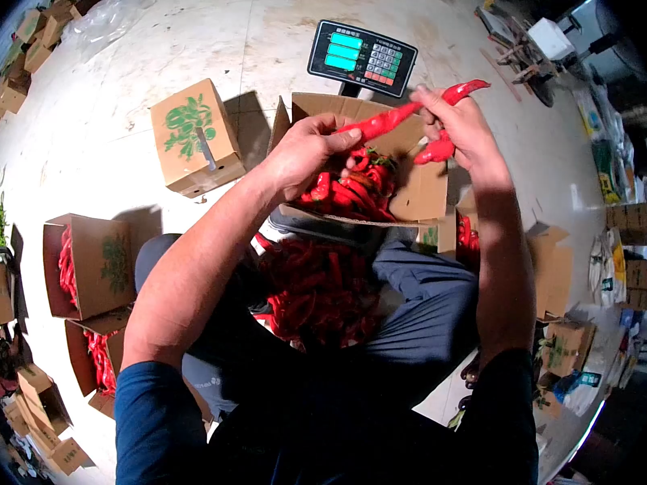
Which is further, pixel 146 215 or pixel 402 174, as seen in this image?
pixel 146 215

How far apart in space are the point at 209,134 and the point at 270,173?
1.472 feet

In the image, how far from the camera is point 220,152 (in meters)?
0.566

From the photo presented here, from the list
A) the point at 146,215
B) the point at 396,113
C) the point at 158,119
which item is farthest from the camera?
the point at 146,215

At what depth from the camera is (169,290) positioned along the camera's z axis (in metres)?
0.212

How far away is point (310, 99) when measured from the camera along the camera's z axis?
398mm

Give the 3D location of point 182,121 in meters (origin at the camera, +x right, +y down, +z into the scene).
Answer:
(-0.390, -0.344, 0.551)

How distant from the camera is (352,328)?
0.706 meters

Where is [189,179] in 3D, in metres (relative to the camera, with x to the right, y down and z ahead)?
(-0.356, -0.170, 0.578)

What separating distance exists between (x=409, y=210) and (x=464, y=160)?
26.5 centimetres

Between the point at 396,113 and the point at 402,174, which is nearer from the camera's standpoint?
the point at 396,113

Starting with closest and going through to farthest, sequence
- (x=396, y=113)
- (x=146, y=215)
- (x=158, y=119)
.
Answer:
(x=396, y=113), (x=158, y=119), (x=146, y=215)

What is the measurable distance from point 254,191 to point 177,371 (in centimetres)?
22.4

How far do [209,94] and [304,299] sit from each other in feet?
2.113

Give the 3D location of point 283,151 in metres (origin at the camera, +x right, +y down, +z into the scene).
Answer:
(-0.041, -0.097, 0.250)

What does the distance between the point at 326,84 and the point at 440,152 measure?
0.680 metres

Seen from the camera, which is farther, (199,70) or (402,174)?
(199,70)

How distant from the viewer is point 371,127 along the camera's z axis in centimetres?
28.6

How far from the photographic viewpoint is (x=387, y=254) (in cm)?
64.7

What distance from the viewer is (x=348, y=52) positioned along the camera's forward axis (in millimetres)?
443

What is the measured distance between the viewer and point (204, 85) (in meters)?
0.551

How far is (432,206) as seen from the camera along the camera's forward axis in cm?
45.0

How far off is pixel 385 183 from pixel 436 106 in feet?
1.144
